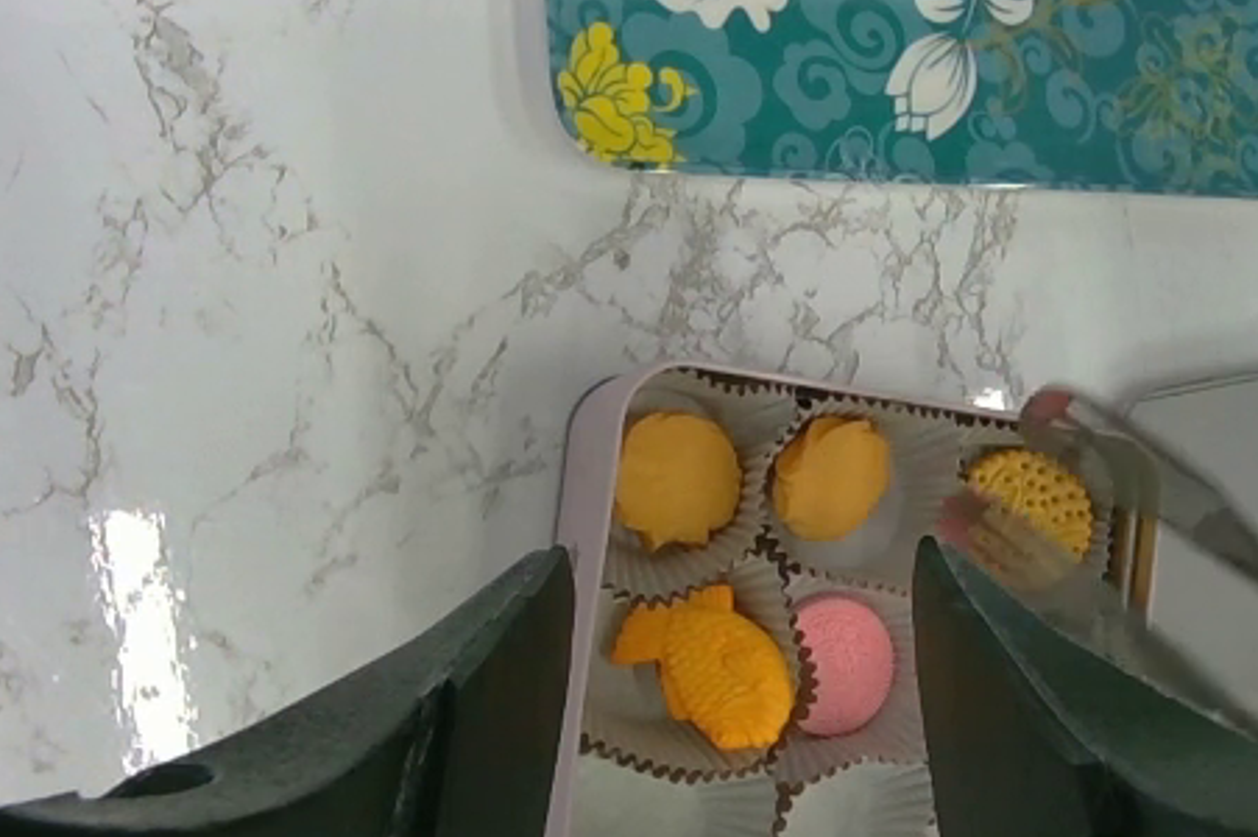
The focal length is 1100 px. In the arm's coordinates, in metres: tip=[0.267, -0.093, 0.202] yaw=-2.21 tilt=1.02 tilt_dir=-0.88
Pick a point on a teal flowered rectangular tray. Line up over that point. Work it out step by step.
Teal flowered rectangular tray: at (1047, 37)
Where the gripper would land: (519, 554)
Offset right in the picture ≈ 0.191 m
Offset up in the picture ≈ 0.189 m
Picture right, in the arm's axes = (cos(yaw), sin(yaw)) = (cos(-2.21), sin(-2.21)) = (-0.597, -0.803)
Picture up, in the arm's axes = (-sin(yaw), cos(yaw)) = (0.803, -0.597)
Move = offset right × picture right + offset up × picture up = 0.191 × (-0.597, -0.803) + 0.189 × (0.803, -0.597) = (0.038, -0.266) m
Goal = tip + move = (0.267, -0.093) + (0.038, -0.266) = (0.305, -0.359) m
Length of the move = √(0.038² + (-0.266)²) = 0.269 m
Lined up already (within 0.02 m)? 0.269 ≥ 0.02, so no
